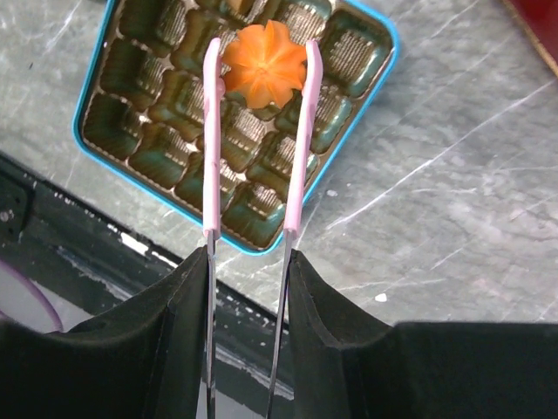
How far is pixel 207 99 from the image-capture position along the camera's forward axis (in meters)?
0.160

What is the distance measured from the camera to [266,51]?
7.08 inches

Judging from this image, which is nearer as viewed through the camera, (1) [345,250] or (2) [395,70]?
(2) [395,70]

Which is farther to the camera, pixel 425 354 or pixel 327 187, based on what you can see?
pixel 327 187

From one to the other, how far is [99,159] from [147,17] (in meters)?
0.112

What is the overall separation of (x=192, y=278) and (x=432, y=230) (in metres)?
0.256

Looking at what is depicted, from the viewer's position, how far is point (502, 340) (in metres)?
0.033

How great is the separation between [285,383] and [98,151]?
0.290 meters

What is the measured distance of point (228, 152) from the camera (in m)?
0.308

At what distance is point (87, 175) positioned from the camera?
362 millimetres

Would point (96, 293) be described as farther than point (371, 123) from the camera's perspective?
Yes

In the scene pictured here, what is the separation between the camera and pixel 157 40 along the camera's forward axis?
282 millimetres

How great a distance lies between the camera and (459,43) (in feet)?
0.871

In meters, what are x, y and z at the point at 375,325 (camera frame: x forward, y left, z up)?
(0.077, -0.019, -0.023)

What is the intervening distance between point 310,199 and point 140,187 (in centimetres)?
13.9

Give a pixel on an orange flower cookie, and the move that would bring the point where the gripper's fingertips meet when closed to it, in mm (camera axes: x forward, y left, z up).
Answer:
(265, 75), offset (35, -5, 83)

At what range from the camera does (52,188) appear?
1.230 ft

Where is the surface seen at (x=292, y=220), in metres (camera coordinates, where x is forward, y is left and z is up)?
(0.142, -0.005, -0.004)
